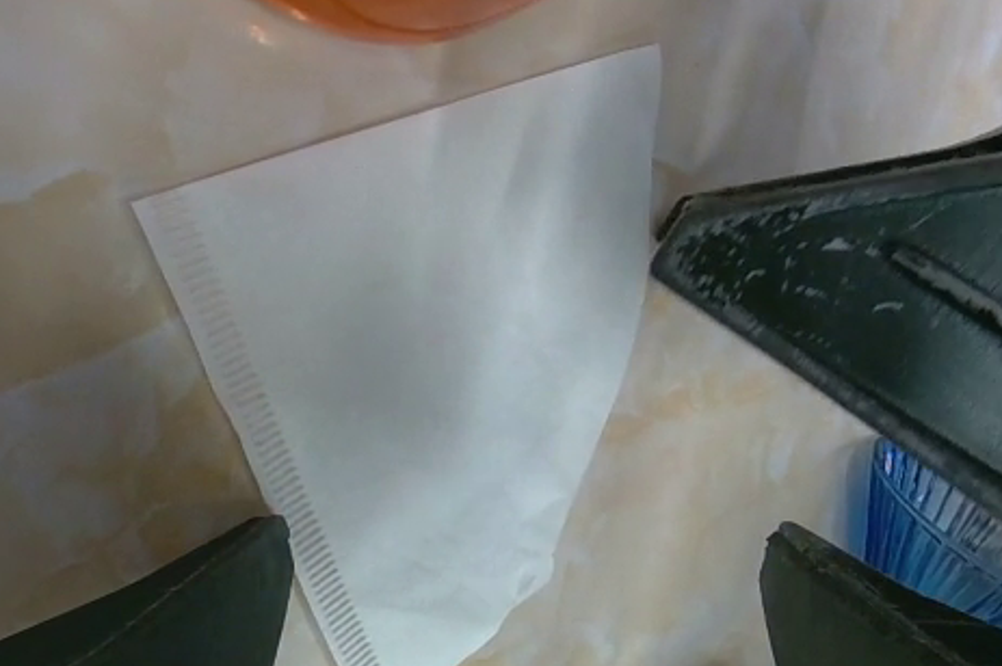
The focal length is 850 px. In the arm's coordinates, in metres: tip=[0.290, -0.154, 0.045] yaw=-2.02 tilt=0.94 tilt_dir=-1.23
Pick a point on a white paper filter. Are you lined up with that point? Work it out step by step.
White paper filter: at (407, 295)
Going straight down, the gripper lands at: (410, 500)
Offset right in the picture ≈ 0.000 m
Offset up in the picture ≈ 0.042 m
Picture right, in the arm's axes = (cos(yaw), sin(yaw)) = (cos(-2.02), sin(-2.02)) = (-0.434, -0.901)
Picture up, in the arm's axes = (-sin(yaw), cos(yaw)) = (0.901, -0.434)
Move = offset right · picture right + offset up · picture up = 0.000 · (-0.434, -0.901) + 0.042 · (0.901, -0.434) = (0.038, -0.018) m
Target = tip + move = (0.290, -0.154) + (0.038, -0.018) = (0.328, -0.172) m
Length of the move = √(0.038² + (-0.018)²) = 0.042 m
Lined up (within 0.02 m)? 0.042 ≥ 0.02, so no
